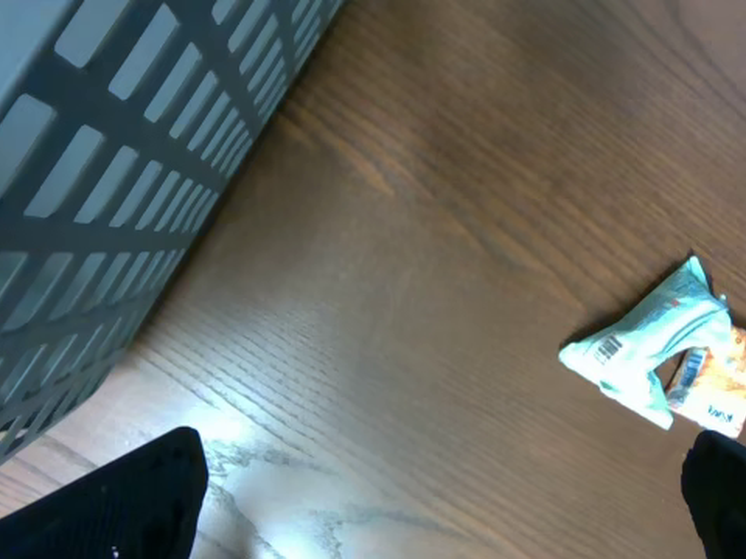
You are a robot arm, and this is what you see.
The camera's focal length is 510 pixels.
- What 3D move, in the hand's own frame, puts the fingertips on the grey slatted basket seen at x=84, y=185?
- 10.3 cm left / 3.3 cm up / 7.1 cm forward
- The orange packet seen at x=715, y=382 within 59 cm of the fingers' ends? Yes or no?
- yes
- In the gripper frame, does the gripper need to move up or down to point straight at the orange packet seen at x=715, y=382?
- down
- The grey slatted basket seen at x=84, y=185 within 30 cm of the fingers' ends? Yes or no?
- yes
